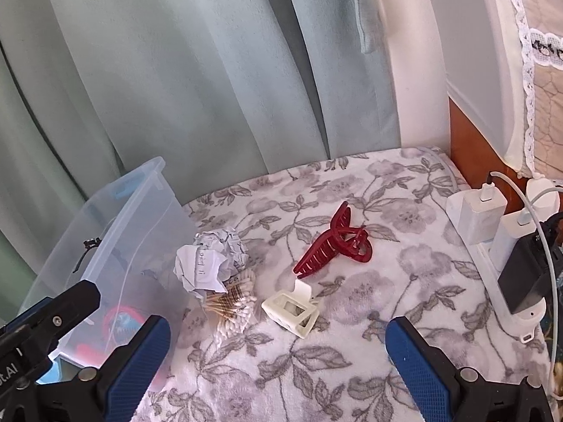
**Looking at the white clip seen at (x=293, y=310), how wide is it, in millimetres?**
51 millimetres

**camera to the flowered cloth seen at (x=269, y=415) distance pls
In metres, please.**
0.215 metres

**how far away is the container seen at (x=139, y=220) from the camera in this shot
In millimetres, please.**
286 millimetres

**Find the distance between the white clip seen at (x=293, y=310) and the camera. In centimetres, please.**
26.4 centimetres

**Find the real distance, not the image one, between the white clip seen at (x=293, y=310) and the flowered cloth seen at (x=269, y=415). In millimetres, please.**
109 millimetres

